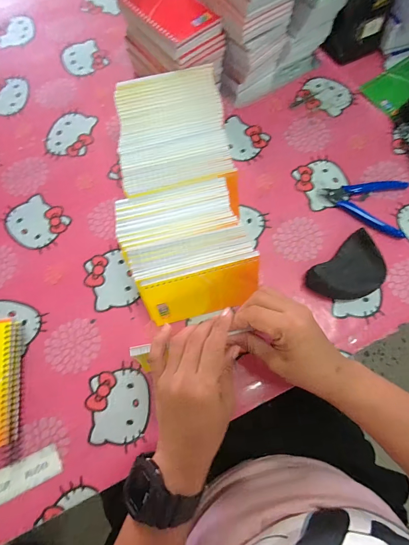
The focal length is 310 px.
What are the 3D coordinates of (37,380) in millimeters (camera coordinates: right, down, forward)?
(-198, 128, 364)

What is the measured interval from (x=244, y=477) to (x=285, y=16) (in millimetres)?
588

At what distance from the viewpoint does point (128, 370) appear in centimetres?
36.7

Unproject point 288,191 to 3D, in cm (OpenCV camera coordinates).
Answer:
(12.1, -11.6, 44.1)

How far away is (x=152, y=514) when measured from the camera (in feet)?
0.793

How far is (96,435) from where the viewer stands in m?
0.344

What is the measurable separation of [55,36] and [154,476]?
68.9cm

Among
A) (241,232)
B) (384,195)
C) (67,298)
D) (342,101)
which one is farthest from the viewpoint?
(342,101)

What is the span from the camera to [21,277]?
40.3cm

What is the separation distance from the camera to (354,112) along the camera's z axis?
479 mm

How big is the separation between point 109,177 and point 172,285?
0.725 ft

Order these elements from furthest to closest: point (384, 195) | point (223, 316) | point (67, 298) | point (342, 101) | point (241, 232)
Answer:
point (342, 101) → point (384, 195) → point (67, 298) → point (241, 232) → point (223, 316)

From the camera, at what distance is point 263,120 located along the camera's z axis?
18.88 inches

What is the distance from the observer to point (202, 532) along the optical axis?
30.4 cm

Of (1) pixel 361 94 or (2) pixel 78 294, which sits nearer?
(2) pixel 78 294

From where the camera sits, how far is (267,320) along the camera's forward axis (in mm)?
271

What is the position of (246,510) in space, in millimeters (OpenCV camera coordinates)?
(41, 234, 301)

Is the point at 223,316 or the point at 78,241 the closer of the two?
the point at 223,316

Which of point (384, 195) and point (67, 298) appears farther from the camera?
point (384, 195)

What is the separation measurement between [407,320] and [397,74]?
40.0 centimetres

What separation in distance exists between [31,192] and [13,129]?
0.404ft

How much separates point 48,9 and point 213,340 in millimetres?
690

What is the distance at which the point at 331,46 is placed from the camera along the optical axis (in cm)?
50.9
